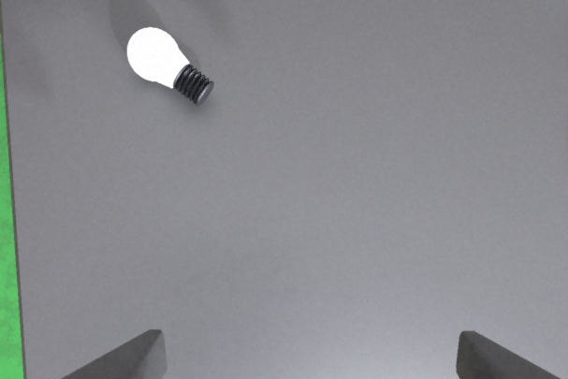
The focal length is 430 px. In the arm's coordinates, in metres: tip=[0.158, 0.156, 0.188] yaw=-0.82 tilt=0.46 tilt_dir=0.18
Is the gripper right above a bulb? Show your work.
Bulb: at (167, 65)
Going straight down, the gripper lands at: (263, 312)
Offset right in the image ≈ -0.046 m
Offset up in the image ≈ 0.112 m
Image right, in the arm's axes = (cos(yaw), sin(yaw)) = (cos(-0.82), sin(-0.82)) = (0.682, -0.731)
Image up, in the arm's axes = (-sin(yaw), cos(yaw)) = (0.731, 0.682)
Move = offset right * image right + offset up * image up = -0.046 * (0.682, -0.731) + 0.112 * (0.731, 0.682) = (0.050, 0.110) m
Goal = tip + move = (0.158, 0.156) + (0.050, 0.110) = (0.208, 0.266) m
Length of the move = sqrt(0.050^2 + 0.110^2) = 0.121 m
Lined up (within 0.02 m)? 0.121 >= 0.02, so no
